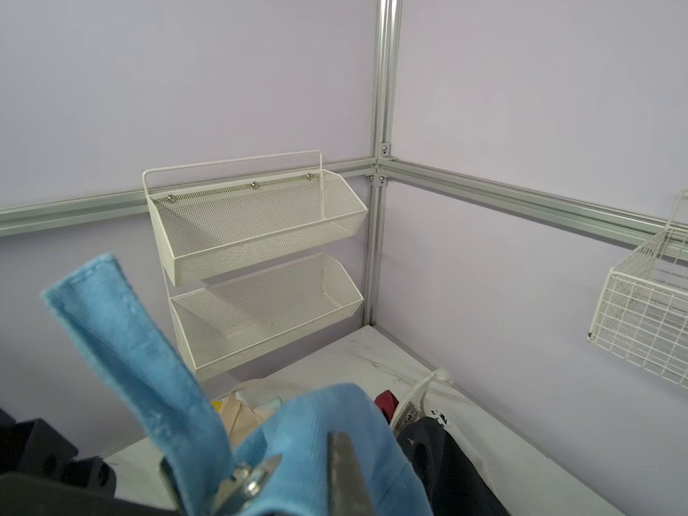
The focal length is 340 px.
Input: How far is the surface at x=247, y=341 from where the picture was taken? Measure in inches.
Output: 25.2 inches.
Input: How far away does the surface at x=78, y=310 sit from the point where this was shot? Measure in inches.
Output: 3.0 inches.
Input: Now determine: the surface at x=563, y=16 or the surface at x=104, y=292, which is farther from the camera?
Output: The surface at x=563, y=16.
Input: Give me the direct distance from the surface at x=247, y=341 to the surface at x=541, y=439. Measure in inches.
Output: 21.9 inches.
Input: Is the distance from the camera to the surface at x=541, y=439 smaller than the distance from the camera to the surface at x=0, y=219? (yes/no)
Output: No.
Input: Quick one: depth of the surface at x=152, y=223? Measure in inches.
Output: 18.8 inches.
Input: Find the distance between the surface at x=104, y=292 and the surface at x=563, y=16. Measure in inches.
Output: 23.1 inches.
